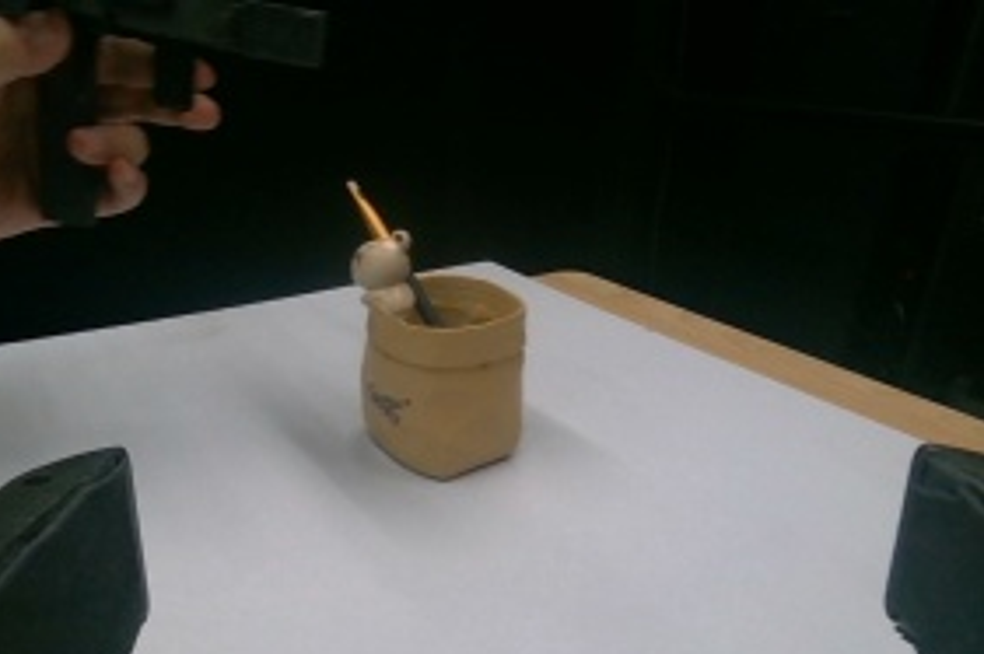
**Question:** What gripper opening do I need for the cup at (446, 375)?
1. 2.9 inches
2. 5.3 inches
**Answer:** 1

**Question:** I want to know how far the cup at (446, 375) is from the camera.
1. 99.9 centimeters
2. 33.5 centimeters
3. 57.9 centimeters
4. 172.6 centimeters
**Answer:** 2

